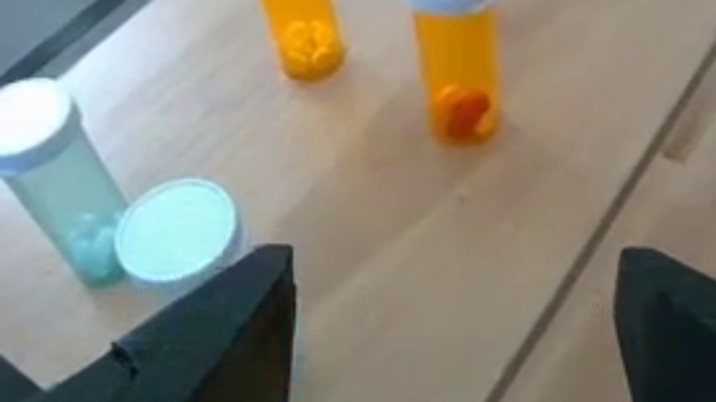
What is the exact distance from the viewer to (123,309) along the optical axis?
9.54 inches

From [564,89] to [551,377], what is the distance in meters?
0.147

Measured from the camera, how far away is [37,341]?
0.791 ft

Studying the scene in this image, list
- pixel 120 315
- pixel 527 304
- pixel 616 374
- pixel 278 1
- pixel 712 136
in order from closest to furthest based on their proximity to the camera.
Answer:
pixel 527 304 → pixel 120 315 → pixel 278 1 → pixel 616 374 → pixel 712 136

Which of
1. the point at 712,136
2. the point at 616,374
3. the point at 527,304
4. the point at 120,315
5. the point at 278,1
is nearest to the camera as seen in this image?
the point at 527,304

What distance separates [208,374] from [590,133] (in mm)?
201

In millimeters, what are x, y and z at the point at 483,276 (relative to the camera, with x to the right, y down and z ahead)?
(34, 20, 226)

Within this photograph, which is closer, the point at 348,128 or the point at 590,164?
the point at 590,164

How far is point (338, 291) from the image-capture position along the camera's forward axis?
0.231 meters

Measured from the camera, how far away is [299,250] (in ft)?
0.793

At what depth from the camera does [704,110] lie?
42.9 cm

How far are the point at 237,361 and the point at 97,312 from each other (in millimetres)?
179

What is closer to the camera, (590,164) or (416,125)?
(590,164)

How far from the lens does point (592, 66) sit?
267mm

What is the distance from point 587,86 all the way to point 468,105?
0.044 m

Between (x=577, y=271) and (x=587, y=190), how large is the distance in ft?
0.081

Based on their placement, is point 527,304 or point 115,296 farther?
point 115,296

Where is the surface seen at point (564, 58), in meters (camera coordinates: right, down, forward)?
(0.068, -0.047, 0.271)

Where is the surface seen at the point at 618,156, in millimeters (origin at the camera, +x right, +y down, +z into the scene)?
(77, -13, 243)

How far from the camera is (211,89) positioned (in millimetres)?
291

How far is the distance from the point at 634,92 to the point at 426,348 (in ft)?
0.354

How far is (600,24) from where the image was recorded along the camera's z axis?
0.913ft

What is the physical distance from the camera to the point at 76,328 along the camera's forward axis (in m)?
0.241
